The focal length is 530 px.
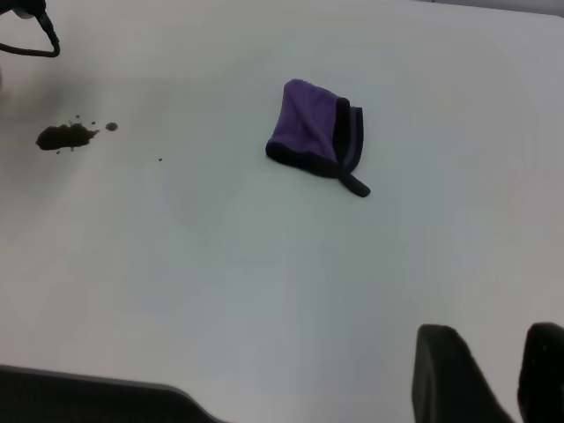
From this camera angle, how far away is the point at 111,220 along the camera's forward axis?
1.818 feet

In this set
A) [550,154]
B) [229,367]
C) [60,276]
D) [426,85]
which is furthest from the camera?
[426,85]

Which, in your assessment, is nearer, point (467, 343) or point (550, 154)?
point (467, 343)

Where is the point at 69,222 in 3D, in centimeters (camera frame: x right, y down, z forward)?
(-21.3, 0.7, 55.2)

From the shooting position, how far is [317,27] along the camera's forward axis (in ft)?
2.364

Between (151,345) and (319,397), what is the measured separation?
157mm

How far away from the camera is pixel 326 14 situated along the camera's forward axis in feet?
2.413

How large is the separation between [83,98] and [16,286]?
244mm

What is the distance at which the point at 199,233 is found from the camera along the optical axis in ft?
1.799

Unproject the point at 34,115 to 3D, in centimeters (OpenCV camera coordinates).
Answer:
(-28.1, -11.7, 62.7)

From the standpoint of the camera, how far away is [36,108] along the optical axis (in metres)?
0.632

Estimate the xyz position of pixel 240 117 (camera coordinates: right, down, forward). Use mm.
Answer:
(-44, -116, 632)

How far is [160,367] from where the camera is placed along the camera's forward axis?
0.476 m

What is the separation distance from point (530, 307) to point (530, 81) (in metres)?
0.310

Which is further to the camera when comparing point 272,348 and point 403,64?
point 403,64

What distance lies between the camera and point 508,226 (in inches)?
22.02

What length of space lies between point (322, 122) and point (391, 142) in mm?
85

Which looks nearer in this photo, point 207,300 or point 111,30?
point 207,300

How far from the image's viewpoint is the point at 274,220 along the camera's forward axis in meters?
0.558

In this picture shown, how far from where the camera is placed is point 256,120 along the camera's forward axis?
630 millimetres

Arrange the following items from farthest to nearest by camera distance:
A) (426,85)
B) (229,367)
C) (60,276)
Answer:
(426,85) > (60,276) > (229,367)

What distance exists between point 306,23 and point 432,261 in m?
0.376

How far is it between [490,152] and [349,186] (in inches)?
6.75
